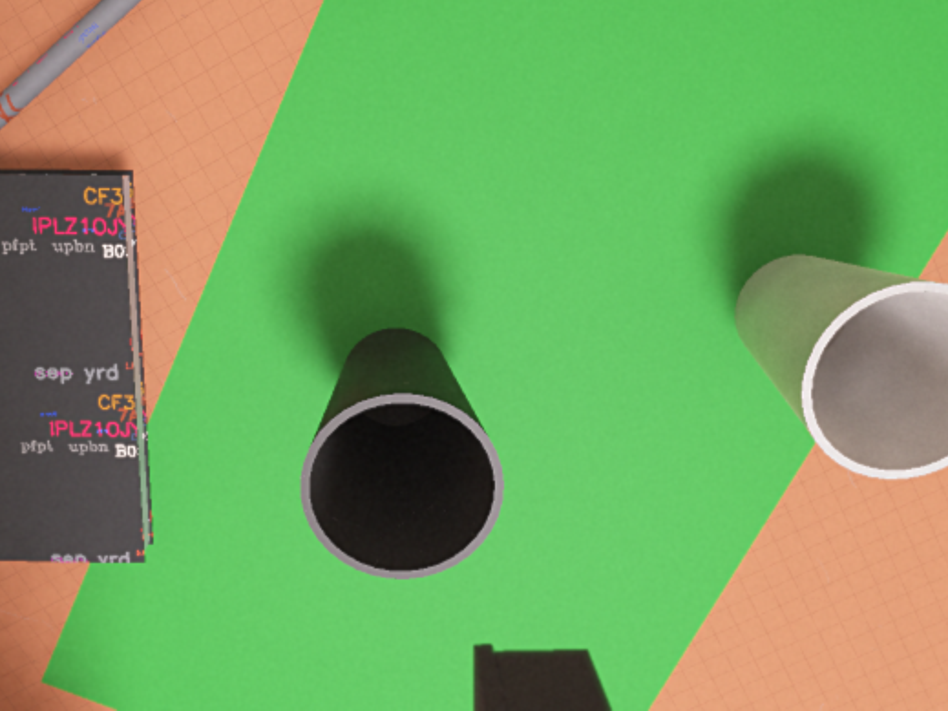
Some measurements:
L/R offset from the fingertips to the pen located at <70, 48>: 9.8 cm left
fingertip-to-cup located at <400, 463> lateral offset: 3.2 cm right
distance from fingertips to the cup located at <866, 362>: 32.9 cm
